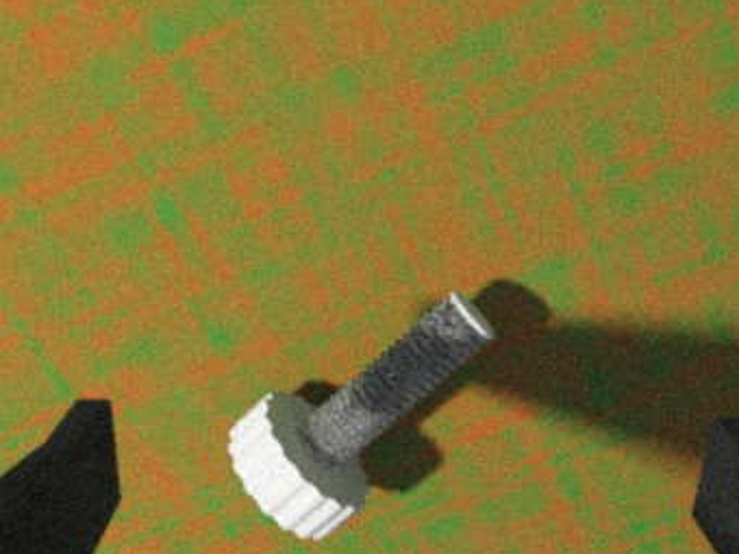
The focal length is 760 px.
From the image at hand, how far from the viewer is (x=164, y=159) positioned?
0.628 feet

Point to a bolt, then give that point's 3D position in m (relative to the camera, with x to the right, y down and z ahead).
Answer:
[320,446], at (-0.013, 0.043, 0.190)

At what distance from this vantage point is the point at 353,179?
0.19m

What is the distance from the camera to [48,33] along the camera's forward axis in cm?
18.1

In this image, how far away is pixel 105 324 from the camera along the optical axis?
0.674 ft

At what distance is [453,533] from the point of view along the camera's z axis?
0.755 feet

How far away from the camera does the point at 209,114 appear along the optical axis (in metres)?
0.19

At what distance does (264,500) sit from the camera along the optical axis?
0.18 metres

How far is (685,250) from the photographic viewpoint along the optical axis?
202 millimetres
